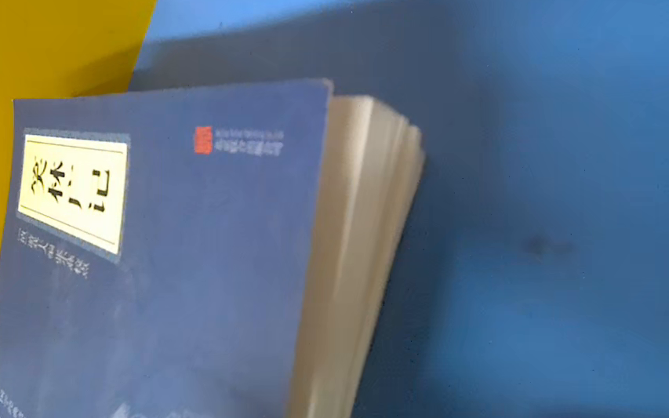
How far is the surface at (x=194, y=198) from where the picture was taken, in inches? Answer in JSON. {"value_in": 5.0}
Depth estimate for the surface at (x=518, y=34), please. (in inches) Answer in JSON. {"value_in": 5.6}
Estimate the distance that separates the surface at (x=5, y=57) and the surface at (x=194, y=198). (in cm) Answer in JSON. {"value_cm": 15.9}
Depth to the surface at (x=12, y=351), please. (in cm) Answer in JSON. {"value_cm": 19.6}
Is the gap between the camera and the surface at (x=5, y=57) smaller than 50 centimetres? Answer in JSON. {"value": true}
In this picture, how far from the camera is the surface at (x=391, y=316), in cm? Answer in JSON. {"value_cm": 13.8}
